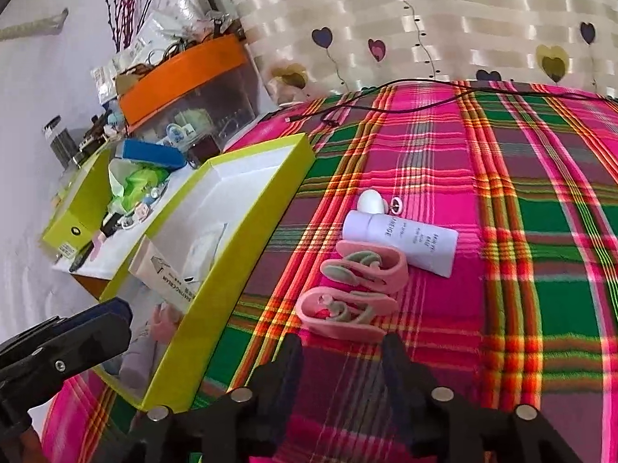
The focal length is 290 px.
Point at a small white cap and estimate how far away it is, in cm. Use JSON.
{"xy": [357, 221], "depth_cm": 17.0}
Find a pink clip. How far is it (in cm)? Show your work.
Location: (351, 311)
Opposite edges: (342, 339), (348, 292)
Apparent span = √((348 - 342)² + (339 - 292)²) = 47 px
Physical span ≈ 2.4 cm
Depth = focal length × physical span / apparent span = 290 × 2.4 / 47 = 14.8 cm
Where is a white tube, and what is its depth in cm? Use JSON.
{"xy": [148, 265], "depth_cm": 14.0}
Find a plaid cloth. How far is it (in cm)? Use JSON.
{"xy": [583, 315], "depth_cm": 10.8}
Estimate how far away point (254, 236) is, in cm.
20.3
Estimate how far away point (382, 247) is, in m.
0.16
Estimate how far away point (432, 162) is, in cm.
23.1
